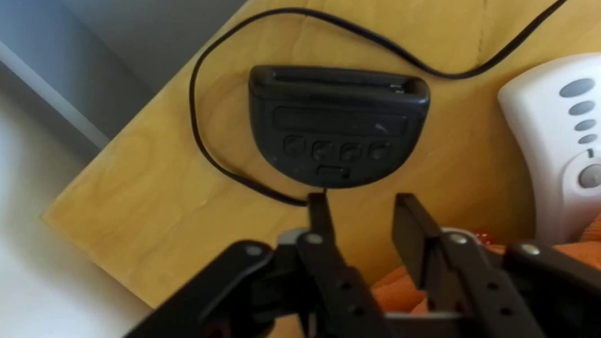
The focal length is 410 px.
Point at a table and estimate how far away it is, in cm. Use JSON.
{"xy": [155, 198], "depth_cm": 27.7}
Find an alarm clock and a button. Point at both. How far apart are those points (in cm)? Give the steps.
Alarm clock: pixel (338, 127), depth ≈ 21.9 cm
Button: pixel (350, 152), depth ≈ 22.3 cm
Offset in the image plane ≈ 1.5 cm
Depth offset = 22.3 - 21.9 = 0.4 cm
Total distance = √(offset in the image plane² + depth offset²) = √(1.5² + 0.4²) = 1.6 cm
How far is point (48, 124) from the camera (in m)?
0.44
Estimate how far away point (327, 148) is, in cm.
22.3
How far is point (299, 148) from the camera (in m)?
0.23
